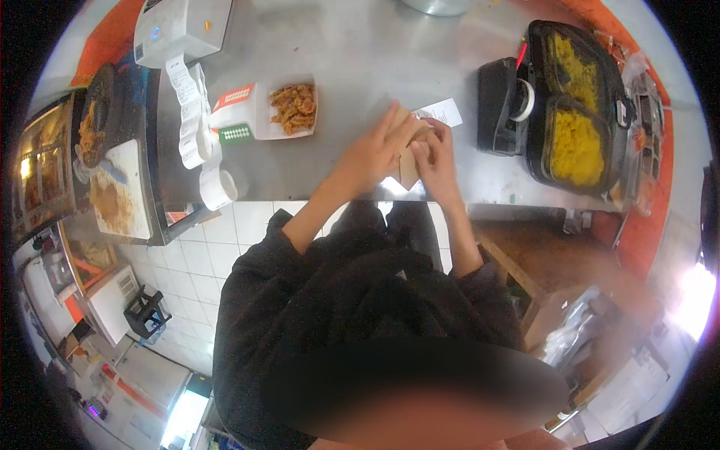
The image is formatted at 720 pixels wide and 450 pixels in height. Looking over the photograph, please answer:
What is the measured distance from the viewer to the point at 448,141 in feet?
1.133

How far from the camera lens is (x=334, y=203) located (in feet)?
1.124

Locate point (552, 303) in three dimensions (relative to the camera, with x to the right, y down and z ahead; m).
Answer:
(0.736, 0.330, 0.644)

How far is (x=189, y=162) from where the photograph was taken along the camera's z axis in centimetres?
37.1

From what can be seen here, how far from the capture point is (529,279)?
74.4 centimetres

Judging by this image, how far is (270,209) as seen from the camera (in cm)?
134.5

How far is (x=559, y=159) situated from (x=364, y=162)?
1.495 feet

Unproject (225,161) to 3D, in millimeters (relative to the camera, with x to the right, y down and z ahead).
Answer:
(-323, -133, 450)

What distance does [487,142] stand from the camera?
15.26 inches

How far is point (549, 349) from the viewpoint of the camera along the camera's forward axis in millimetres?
709

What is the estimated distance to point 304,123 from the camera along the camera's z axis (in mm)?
383

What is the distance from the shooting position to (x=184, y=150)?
14.11 inches

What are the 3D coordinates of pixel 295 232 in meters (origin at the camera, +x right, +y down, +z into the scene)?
(-0.108, 0.020, 0.341)

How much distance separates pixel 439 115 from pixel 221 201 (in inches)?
18.50
